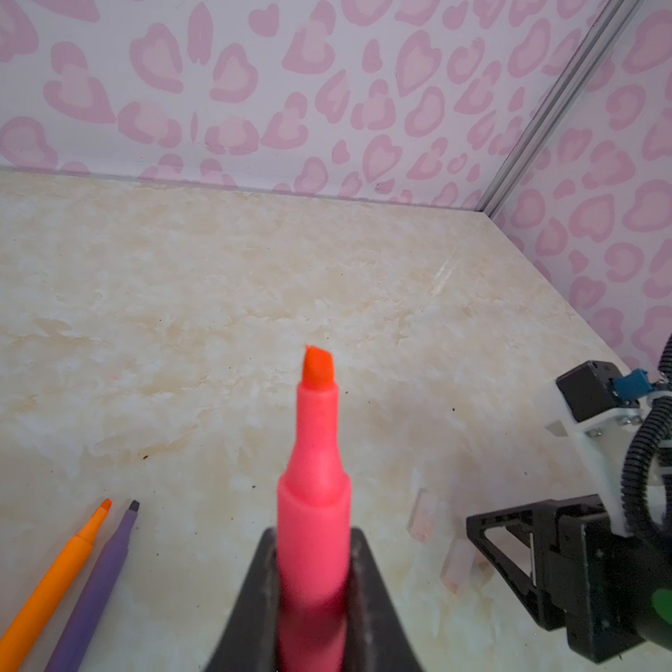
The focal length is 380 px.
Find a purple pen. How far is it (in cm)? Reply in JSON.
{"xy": [83, 621], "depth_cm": 20.4}
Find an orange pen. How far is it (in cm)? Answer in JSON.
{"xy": [12, 649], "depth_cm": 18.9}
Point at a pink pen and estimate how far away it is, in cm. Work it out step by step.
Position in the image: (315, 481)
Opposite edges: (278, 508), (350, 510)
Apparent size = sqrt((350 - 278)**2 + (510 - 508)**2) = 72 px
Real size ~ 1.4 cm
Depth = focal length * real size / apparent size = 380 * 1.4 / 72 = 7.4 cm
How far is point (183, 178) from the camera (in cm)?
53.0
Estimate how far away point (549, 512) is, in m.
0.224
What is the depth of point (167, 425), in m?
0.299
